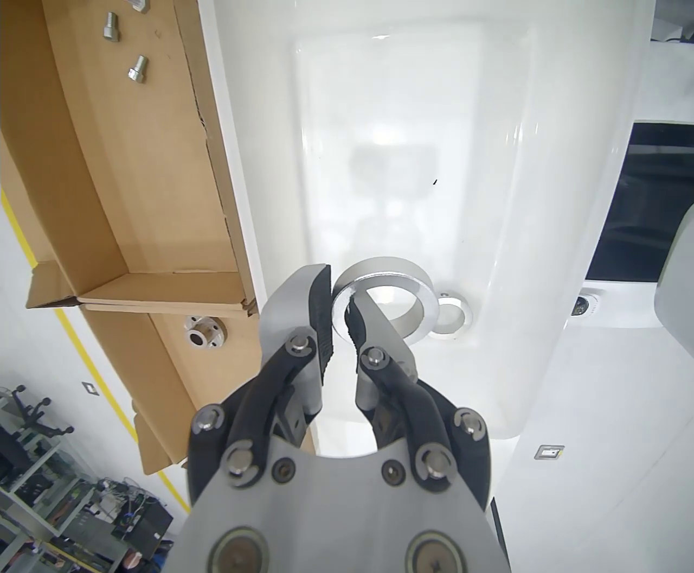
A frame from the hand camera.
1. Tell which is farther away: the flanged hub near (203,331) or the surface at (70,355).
The surface at (70,355)
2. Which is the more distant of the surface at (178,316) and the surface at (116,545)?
The surface at (116,545)
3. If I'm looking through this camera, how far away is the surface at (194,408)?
0.432 m
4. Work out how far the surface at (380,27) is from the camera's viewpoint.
0.172 m
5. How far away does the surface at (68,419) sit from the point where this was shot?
2.207 m
